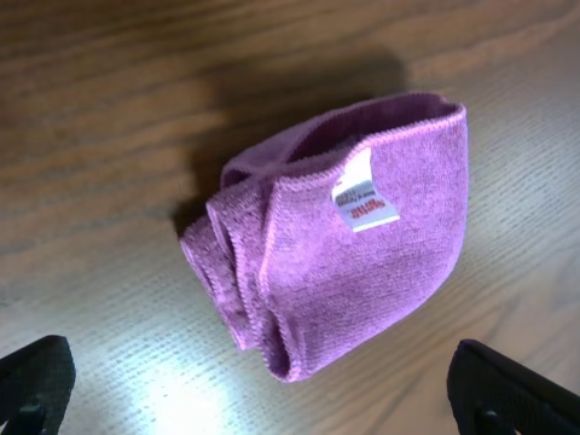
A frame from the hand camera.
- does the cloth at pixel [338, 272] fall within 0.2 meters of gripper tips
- yes
